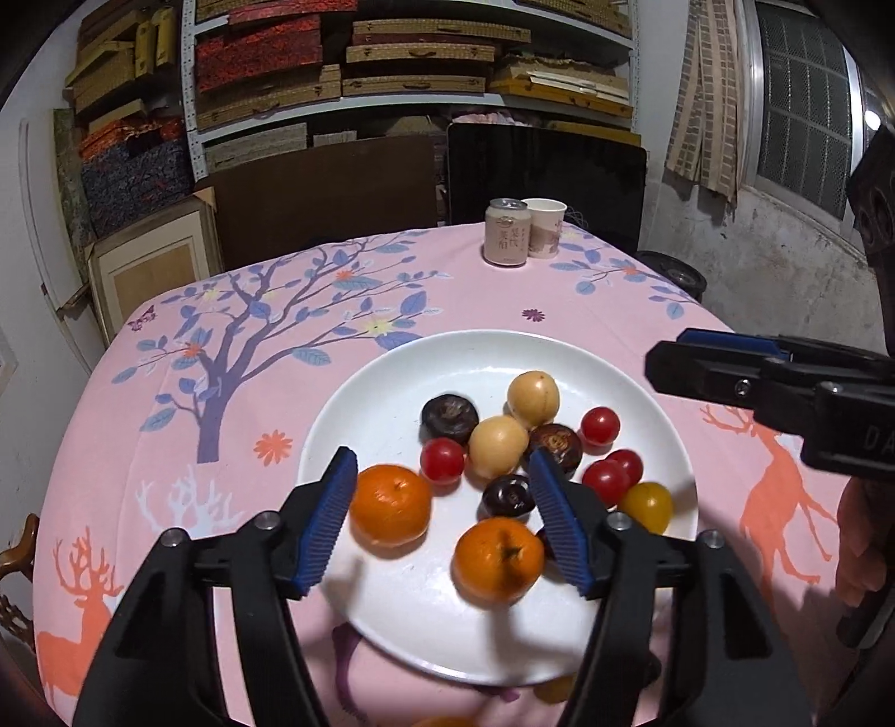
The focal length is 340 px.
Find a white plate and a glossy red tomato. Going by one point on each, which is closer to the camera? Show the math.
White plate: at (405, 604), depth ~ 15.1 cm
Glossy red tomato: at (442, 463), depth ~ 19.6 cm
Compare the depths: 15.1 < 19.6
Closer to the camera: white plate
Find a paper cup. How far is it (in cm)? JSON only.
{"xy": [548, 213], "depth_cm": 44.7}
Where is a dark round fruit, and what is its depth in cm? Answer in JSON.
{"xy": [448, 415], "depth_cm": 22.9}
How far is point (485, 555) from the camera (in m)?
0.145
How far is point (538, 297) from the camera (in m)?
0.414
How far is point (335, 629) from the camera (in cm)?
14.5
